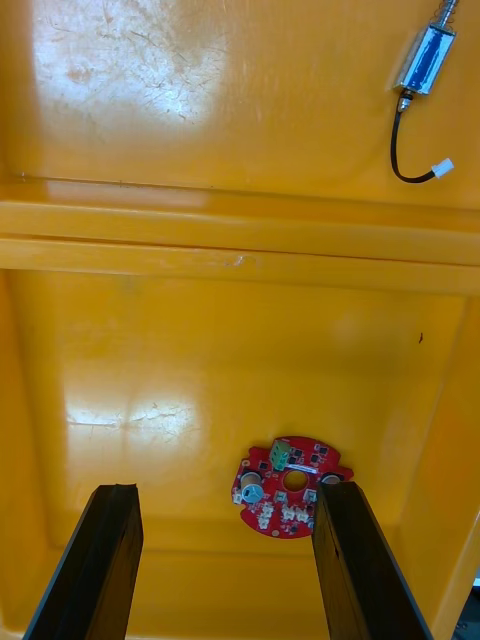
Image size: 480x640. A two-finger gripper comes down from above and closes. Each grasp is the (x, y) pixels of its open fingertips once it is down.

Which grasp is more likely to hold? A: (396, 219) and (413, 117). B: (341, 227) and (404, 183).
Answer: A

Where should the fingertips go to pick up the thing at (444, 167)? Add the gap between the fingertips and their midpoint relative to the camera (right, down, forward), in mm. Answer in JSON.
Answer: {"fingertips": [[382, 162], [444, 157]], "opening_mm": 33, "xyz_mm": [98, -81, 209]}

